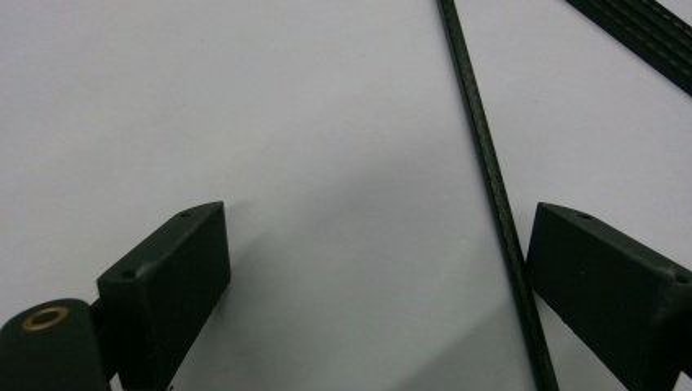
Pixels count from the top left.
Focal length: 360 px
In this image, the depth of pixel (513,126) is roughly 0.122 m.
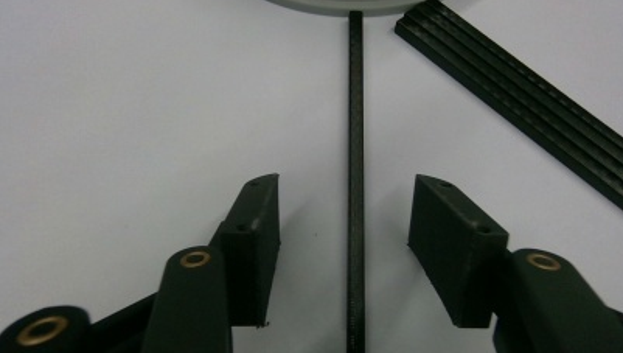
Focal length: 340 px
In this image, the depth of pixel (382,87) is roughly 0.137 m.
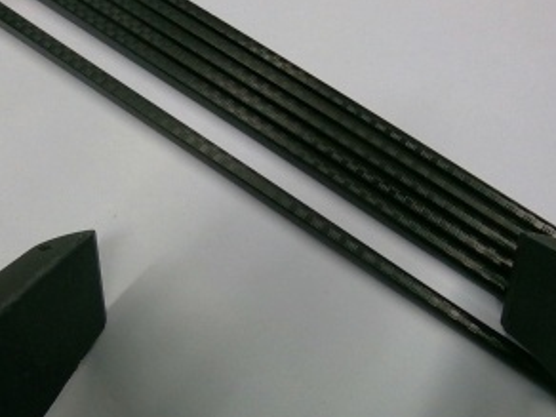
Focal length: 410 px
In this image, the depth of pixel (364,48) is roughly 0.140 m.
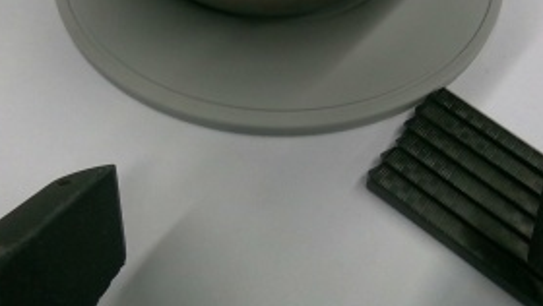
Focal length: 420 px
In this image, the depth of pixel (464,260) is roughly 0.103 m.
